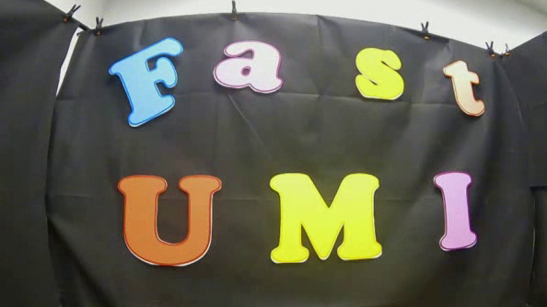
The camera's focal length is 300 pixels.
camera range to pixel <317, 274> (metres): 0.75
depth at pixel <399, 165> (metres): 0.86
straight-line distance pixel <141, 17> to pixel <349, 286> (metres): 1.40
pixel <141, 17> depth (metres): 1.07
camera-to-pixel <264, 268> distance (metres): 0.75
3D distance between pixel <242, 214> and pixel <264, 268> (metres): 0.18
3D distance between pixel <399, 165> and pixel <317, 274> (metres): 0.45
